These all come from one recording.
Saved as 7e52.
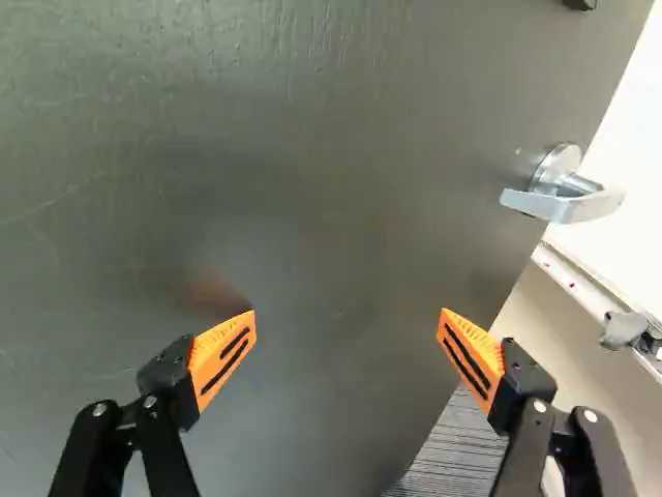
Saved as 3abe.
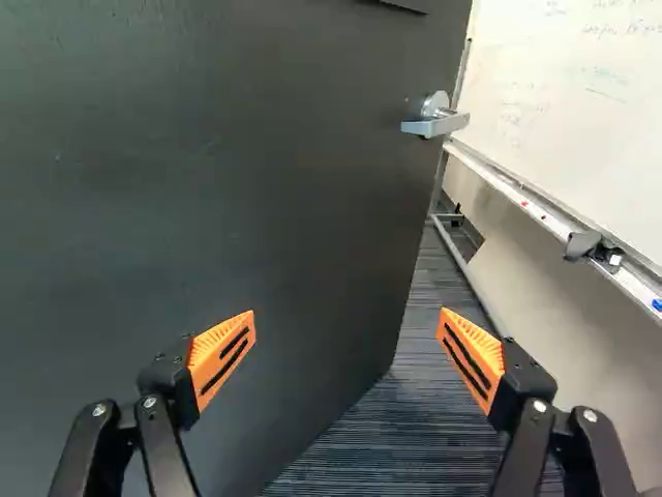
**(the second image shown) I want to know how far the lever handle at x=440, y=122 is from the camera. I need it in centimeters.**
around 38 cm

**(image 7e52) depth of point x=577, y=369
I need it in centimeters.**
around 79 cm

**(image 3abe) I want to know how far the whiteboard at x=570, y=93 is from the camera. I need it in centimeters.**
around 76 cm

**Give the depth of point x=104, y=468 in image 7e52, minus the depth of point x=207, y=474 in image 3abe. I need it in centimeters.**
-42 cm

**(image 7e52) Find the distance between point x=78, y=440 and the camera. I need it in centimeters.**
around 9 cm

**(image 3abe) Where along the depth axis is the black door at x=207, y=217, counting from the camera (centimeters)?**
around 28 cm

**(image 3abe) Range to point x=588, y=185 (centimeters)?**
around 72 cm

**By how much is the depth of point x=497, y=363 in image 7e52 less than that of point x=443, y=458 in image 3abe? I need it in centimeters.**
69 cm

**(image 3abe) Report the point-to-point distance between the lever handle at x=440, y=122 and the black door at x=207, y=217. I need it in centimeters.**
around 36 cm

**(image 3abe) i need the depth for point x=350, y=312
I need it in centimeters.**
around 60 cm

